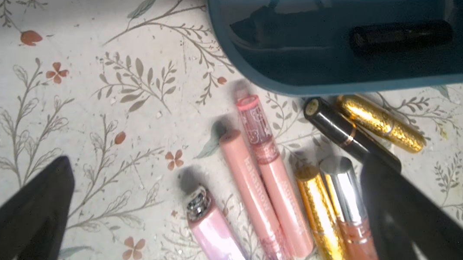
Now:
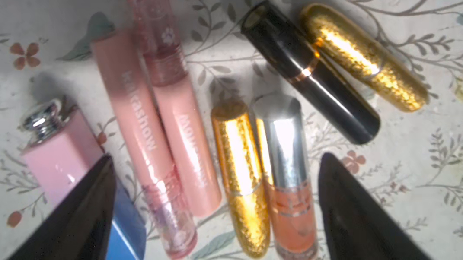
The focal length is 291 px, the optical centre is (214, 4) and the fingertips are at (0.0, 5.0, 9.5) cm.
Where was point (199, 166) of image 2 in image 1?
[295, 217]
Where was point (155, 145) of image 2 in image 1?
[268, 207]
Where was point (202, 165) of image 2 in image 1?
[298, 216]
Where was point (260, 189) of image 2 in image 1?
[337, 227]
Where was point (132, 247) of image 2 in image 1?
out of view
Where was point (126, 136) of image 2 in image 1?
[247, 204]
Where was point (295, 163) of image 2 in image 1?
[356, 203]
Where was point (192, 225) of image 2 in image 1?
out of view
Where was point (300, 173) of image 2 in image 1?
[360, 210]
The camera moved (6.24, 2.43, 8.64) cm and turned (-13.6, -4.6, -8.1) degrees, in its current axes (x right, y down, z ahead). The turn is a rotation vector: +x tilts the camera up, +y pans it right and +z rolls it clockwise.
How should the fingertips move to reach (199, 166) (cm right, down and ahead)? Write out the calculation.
Match in image 1: (295, 217)
Lens distortion: small
With the camera's turn undone = (295, 217) rotated by (13.6, 4.6, 8.1) degrees = (285, 138)
Disparity in x = 285 − 199 = 86 px
Pixels from centre = 285 − 214 = 71 px
Depth = (focal length × move right − pixels from centre × move ahead) ÷ disparity = (291 × 6.24 − 71 × 8.64) ÷ 86 = (1815.84 − 613.44) ÷ 86 = 1202.4 ÷ 86 = 14.0 cm
Right of the camera ≈ -0.8 cm
Down from the camera ≈ 7.2 cm
From the fingertips = (right, down, depth) − fingertips = (-0.8, 7.2, 14.0) − (0.0, 5.0, 9.5) = (-0.8, 2.2, 4.5) cm
Is that point where the fingertips would close? no
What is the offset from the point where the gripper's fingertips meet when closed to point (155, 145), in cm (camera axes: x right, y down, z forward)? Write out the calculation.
Match in image 1: (268, 207)
Lens distortion: small
With the camera's turn undone = (268, 207) rotated by (13.6, 4.6, 8.1) degrees = (263, 126)
Disparity in x = 263 − 155 = 108 px
Pixels from centre = 263 − 214 = 49 px
Depth = (focal length × move right − pixels from centre × move ahead) ÷ disparity = (291 × 6.24 − 49 × 8.64) ÷ 108 = (1815.84 − 423.36) ÷ 108 = 1392.48 ÷ 108 = 12.9 cm
Right of the camera ≈ -2.6 cm
Down from the camera ≈ 5.9 cm
From the fingertips = (right, down, depth) − fingertips = (-2.6, 5.9, 12.9) − (0.0, 5.0, 9.5) = (-2.6, 0.9, 3.4) cm
Is that point where the fingertips would close? no
